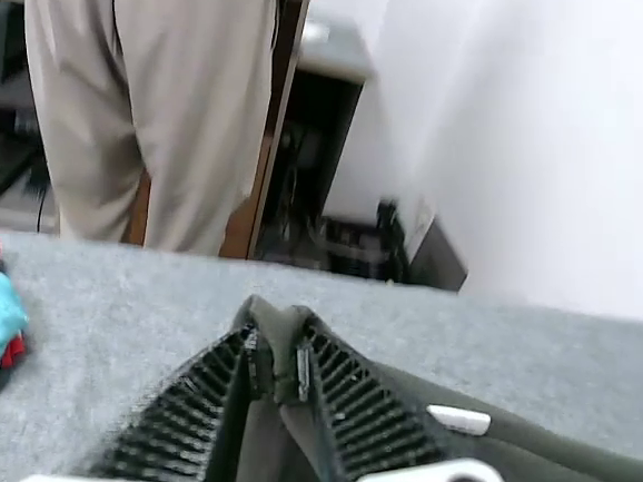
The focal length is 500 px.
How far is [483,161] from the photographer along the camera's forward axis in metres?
1.390

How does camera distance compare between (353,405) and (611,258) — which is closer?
(353,405)

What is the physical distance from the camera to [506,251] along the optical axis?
123.4 cm

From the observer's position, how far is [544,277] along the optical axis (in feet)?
3.534

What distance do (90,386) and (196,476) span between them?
1.445 feet

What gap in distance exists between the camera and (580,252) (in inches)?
38.58

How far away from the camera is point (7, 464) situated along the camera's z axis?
384 millimetres

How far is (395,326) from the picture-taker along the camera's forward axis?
0.613 metres

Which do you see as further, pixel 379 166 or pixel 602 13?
pixel 379 166

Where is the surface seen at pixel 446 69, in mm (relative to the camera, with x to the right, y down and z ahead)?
(405, -555, 1672)

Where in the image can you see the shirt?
(477, 462)

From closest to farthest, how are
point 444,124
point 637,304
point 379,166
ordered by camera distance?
point 637,304 < point 444,124 < point 379,166

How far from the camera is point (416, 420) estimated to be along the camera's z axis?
0.092 m

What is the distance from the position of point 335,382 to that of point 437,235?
157.6 cm

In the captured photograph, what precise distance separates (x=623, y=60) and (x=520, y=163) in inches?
13.22

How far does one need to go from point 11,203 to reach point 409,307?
5.001 ft

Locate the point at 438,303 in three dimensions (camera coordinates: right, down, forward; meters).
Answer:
(0.153, 0.082, 0.668)

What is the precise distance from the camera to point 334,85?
1726mm
